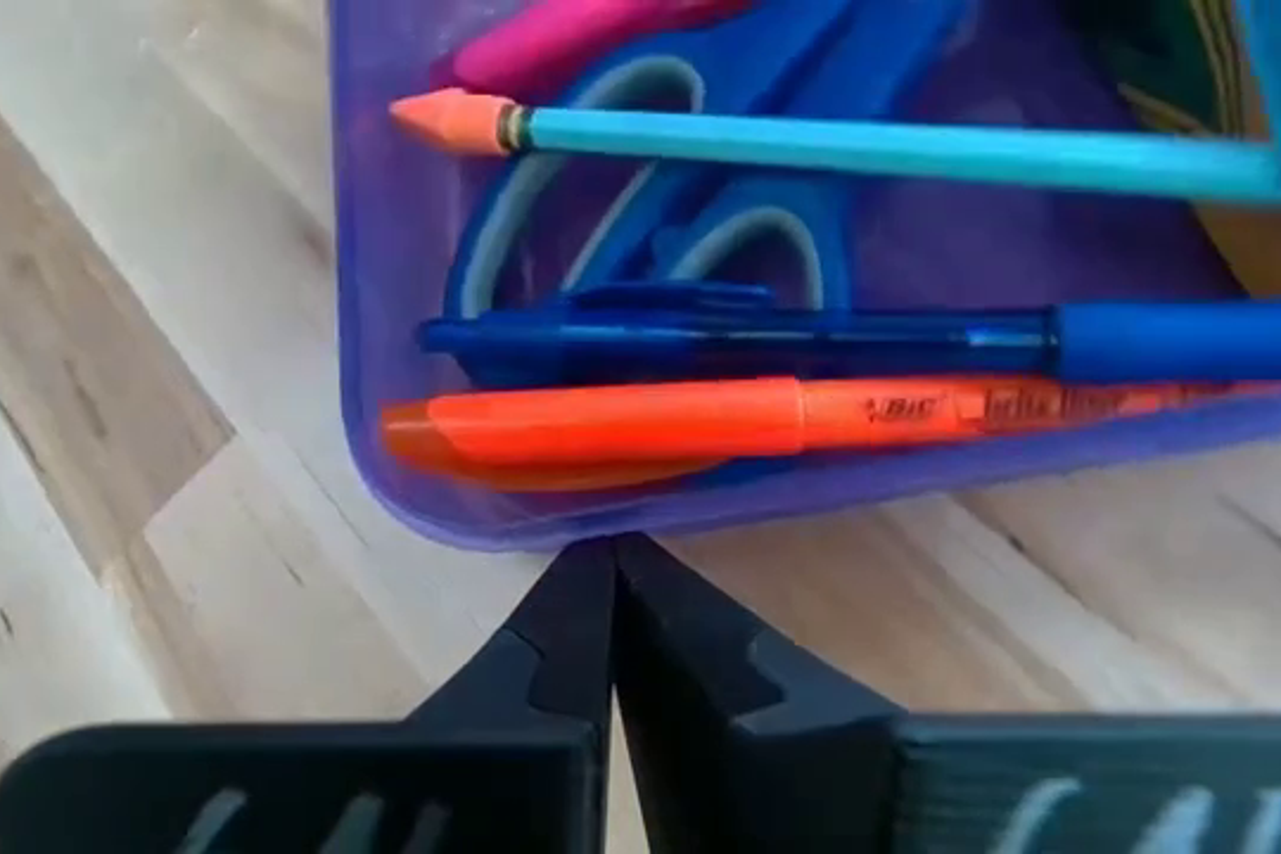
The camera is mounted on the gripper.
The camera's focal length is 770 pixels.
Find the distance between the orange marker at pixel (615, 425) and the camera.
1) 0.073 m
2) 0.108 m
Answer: 2)
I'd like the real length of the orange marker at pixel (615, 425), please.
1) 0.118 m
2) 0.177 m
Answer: 1)
